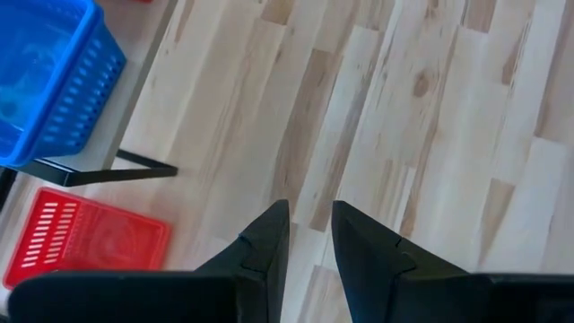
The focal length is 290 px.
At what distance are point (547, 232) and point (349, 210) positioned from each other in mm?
410

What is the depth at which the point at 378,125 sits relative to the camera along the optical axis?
1.251 ft

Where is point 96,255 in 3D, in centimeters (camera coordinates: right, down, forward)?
(-24.3, 11.5, 36.3)

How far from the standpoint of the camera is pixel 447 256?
0.36 metres

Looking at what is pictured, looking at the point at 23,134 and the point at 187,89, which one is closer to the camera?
the point at 23,134

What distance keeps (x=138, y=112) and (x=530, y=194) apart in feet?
1.71

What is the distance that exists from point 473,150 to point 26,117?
0.47 m

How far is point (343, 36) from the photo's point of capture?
39.8 centimetres

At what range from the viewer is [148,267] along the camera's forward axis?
0.36 metres

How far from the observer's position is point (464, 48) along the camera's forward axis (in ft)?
1.29

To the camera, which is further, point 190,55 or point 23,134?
point 190,55

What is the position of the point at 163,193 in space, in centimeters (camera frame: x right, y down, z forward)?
(-16.1, 3.8, 37.3)

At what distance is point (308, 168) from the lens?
375mm

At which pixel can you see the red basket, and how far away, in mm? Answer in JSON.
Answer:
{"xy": [81, 242], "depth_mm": 364}

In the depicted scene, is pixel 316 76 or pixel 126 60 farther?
pixel 316 76

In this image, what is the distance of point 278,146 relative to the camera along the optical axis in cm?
37.9

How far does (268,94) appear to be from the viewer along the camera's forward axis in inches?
15.27

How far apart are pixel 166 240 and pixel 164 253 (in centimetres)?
1.7
